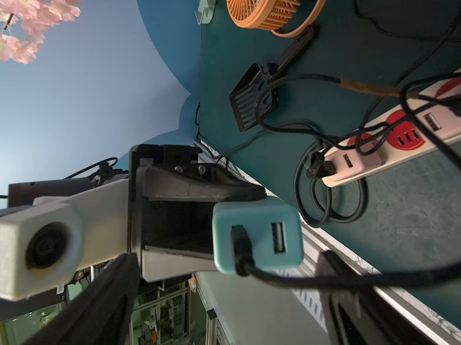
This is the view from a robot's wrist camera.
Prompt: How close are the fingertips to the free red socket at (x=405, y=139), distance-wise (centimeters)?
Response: 21.3 cm

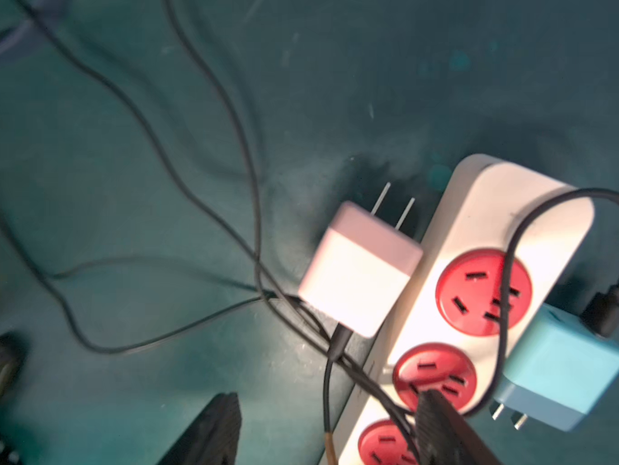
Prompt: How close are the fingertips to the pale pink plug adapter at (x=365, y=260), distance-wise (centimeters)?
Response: 5.4 cm

